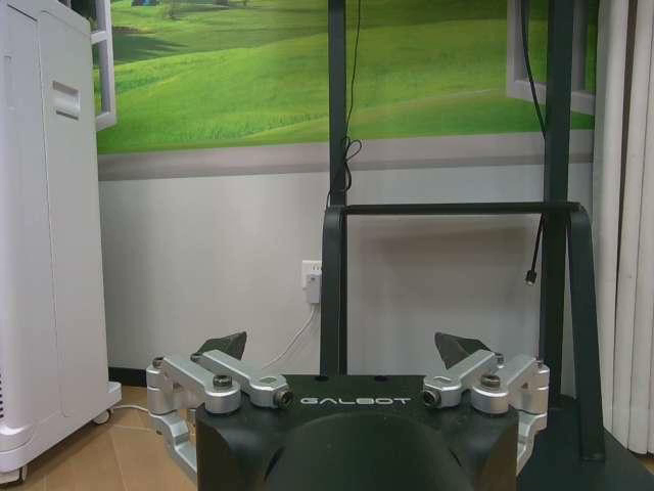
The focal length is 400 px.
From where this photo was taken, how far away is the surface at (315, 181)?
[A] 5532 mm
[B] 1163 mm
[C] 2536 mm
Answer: [B]
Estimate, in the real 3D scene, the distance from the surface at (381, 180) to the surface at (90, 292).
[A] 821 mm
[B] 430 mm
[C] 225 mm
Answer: [A]
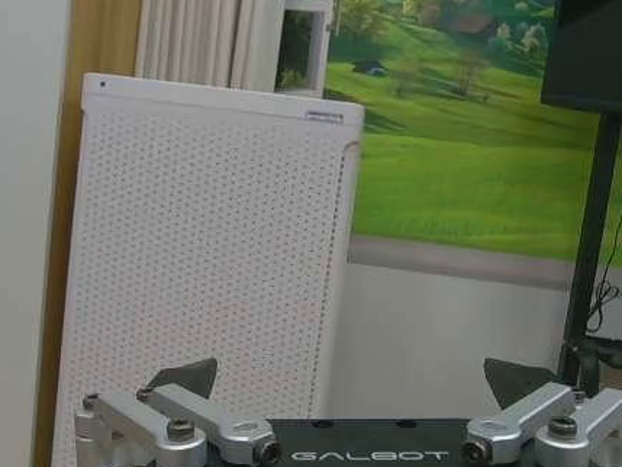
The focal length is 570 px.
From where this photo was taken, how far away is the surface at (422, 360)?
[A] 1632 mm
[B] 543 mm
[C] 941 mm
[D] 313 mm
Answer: [A]
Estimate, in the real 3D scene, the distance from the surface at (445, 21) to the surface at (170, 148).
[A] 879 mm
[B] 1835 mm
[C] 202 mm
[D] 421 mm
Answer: [A]
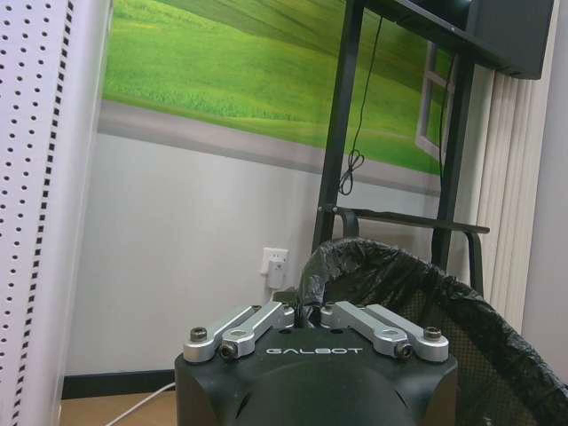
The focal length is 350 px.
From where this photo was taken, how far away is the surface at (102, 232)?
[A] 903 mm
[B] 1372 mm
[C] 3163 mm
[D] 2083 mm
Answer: [A]
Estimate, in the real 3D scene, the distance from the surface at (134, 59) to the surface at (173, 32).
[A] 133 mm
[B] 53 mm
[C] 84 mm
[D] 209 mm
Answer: [A]
